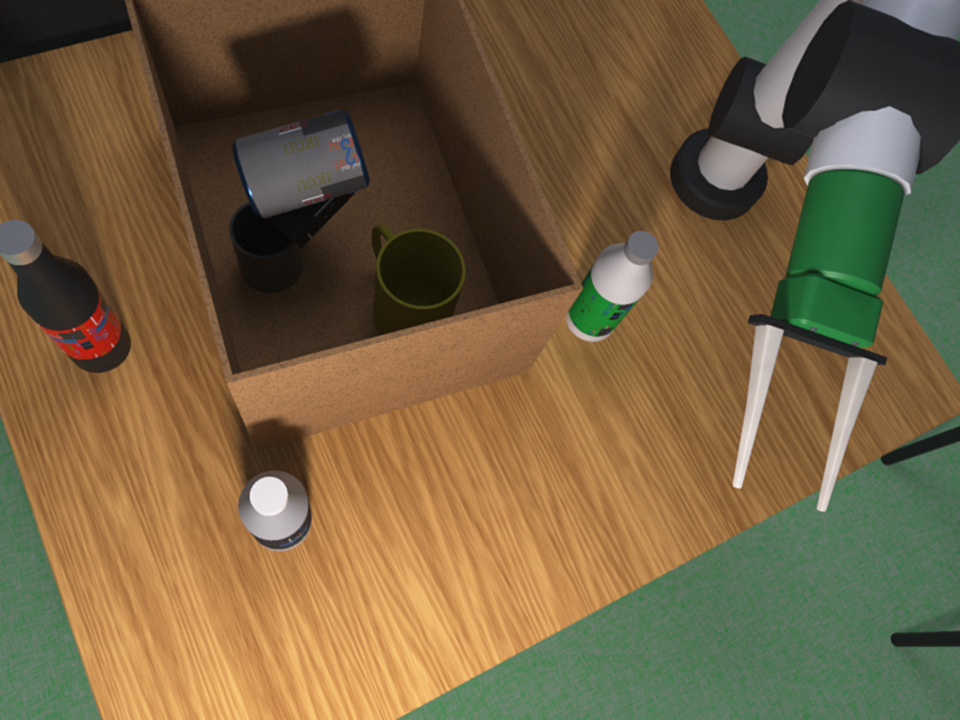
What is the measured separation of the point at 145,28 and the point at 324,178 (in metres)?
0.25

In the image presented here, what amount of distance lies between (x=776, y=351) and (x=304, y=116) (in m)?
0.65

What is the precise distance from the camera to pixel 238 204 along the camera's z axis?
2.938 ft

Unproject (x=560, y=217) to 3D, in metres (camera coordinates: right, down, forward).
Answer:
(0.097, -0.171, 0.959)

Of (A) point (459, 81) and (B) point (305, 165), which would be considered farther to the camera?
(A) point (459, 81)

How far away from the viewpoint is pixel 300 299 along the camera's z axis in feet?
2.85

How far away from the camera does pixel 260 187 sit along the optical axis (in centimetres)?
71.1

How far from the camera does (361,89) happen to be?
0.97 meters

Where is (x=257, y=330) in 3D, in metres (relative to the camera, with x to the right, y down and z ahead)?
(-0.236, -0.031, 0.849)

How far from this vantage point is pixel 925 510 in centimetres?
174.1

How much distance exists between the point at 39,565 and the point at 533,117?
3.843 ft

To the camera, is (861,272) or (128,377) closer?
(861,272)

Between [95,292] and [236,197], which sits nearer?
[95,292]

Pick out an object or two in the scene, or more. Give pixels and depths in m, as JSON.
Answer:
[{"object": "bottle", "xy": [613, 287], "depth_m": 0.791}]

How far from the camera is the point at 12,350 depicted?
0.81 meters

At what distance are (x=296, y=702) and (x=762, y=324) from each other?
1.754ft

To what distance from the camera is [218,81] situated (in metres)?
0.87

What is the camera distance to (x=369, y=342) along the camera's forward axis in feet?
2.08
